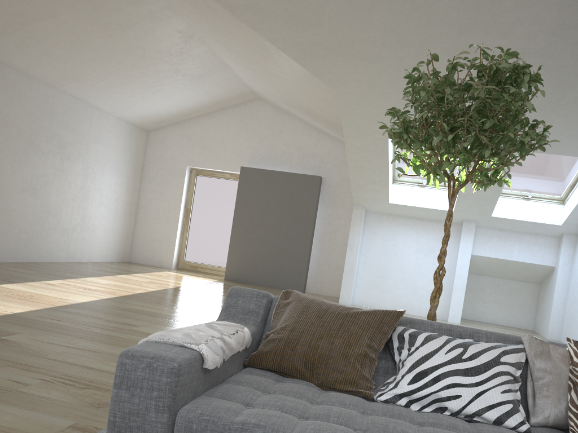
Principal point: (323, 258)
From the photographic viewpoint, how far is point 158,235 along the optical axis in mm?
10429

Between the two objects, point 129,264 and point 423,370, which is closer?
point 423,370

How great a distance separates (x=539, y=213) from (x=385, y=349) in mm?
6647

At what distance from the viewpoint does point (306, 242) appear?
31.2ft

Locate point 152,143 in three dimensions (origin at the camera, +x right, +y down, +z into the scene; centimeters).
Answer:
(-358, -240, 1047)

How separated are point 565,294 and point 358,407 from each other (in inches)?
287

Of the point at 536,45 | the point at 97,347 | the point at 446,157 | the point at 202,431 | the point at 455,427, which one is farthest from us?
the point at 536,45

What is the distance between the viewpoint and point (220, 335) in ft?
5.81

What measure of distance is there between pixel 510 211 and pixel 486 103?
20.2 feet

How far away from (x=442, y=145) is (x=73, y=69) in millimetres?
6763

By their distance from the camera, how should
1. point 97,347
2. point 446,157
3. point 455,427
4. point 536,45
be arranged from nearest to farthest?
point 455,427 < point 446,157 < point 97,347 < point 536,45

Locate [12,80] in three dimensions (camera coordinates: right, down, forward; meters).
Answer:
(-4.37, -2.49, 7.03)

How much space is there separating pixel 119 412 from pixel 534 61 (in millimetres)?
4964

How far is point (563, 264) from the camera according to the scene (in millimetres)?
7976

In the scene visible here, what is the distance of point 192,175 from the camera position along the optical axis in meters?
10.5

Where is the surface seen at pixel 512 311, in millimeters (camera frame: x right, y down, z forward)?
(3418, 970, 9080)

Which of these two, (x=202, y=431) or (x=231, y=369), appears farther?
(x=231, y=369)

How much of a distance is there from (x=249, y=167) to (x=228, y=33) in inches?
161

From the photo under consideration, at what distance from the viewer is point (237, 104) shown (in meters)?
10.1

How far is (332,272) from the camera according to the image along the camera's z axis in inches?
383

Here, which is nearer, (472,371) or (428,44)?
(472,371)

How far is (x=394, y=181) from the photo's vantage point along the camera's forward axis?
27.1 ft

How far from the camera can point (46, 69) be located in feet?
23.8
